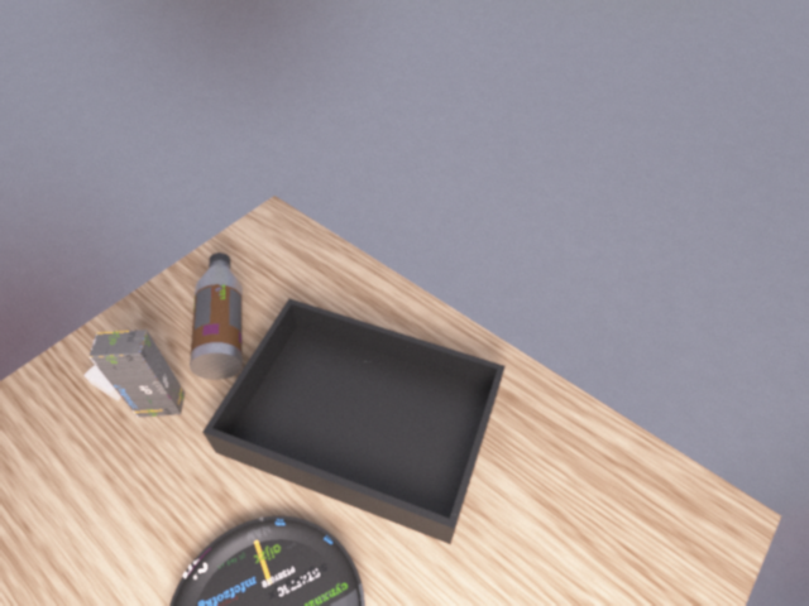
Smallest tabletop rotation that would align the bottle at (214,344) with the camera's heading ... 10 deg
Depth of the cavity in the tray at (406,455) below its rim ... 1.9 inches
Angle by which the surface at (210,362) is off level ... 90 deg
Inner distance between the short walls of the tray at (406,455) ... 10.9 inches
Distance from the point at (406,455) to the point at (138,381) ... 12.4 inches
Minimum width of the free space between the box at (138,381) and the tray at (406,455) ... 2.6 inches
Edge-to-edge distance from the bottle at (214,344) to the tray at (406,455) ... 0.8 inches
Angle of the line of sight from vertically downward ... 38 deg
